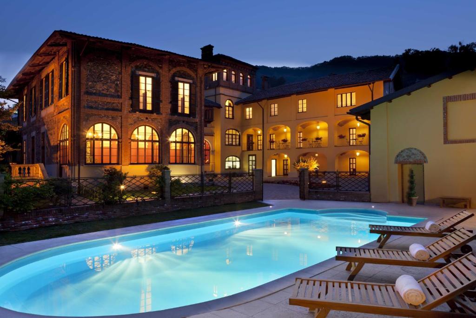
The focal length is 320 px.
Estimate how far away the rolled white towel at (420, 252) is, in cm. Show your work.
Edges: (409, 251), (428, 252)
Physical span ≈ 28.1 cm
Apparent span = √((428 - 409)² + (252 - 251)²) = 19 px
Depth = focal length × physical span / apparent span = 320 × 28.1 / 19 = 473.3 cm
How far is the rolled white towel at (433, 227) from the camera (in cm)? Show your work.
Edges: (424, 226), (439, 226)
Physical span ≈ 30.4 cm
Apparent span = 439 - 424 = 15 px
Depth = focal length × physical span / apparent span = 320 × 30.4 / 15 = 648.5 cm
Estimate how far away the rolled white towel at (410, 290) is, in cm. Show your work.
Edges: (400, 275), (420, 304)
Physical span ≈ 33.9 cm
Apparent span = √((420 - 400)² + (304 - 275)²) = 35 px
Depth = focal length × physical span / apparent span = 320 × 33.9 / 35 = 309.9 cm
